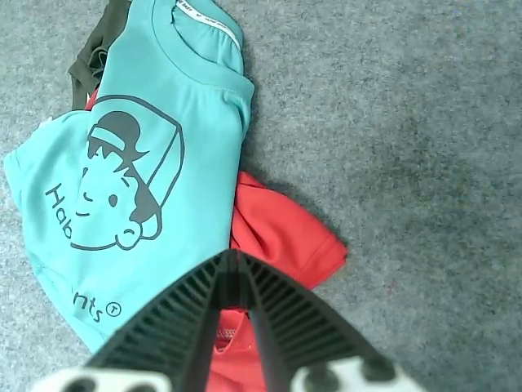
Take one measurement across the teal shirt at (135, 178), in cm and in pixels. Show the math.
True size ≈ 27.2 cm
Opposite edges: (44, 290), (240, 51)
Size in the image = sqrt((240 - 44)^2 + (290 - 51)^2) = 309 px
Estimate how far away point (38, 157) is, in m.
0.324
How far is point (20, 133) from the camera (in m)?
0.368
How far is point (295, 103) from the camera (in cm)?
31.7
